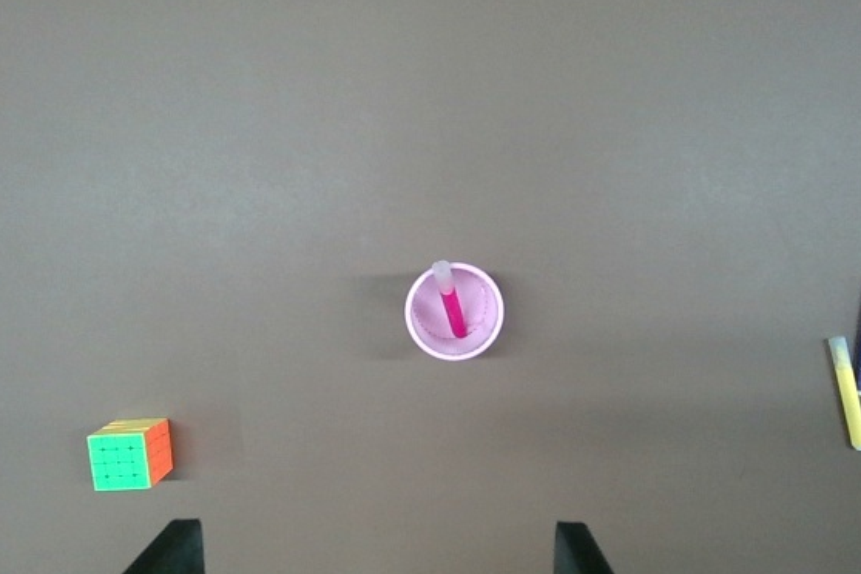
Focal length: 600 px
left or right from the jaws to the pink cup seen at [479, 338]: Right
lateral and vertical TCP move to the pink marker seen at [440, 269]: Right by 1 in, up by 3 in
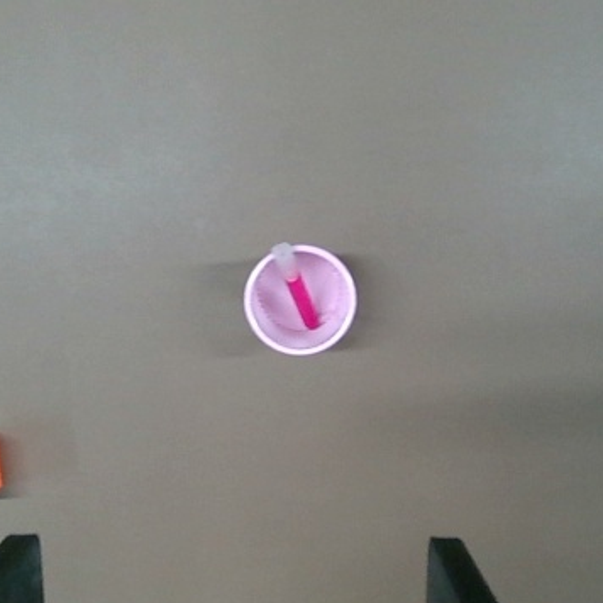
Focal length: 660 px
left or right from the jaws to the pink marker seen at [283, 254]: Right
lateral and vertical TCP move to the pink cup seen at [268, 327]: Right by 0 in, up by 1 in
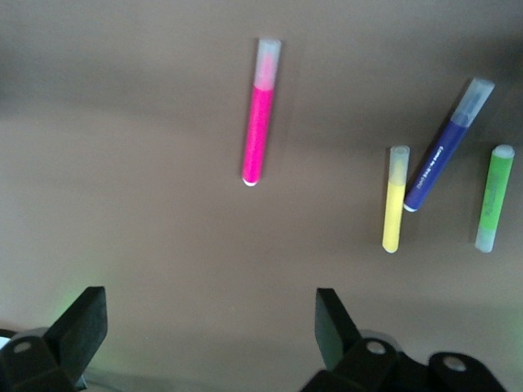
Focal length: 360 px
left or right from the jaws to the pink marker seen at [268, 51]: Right
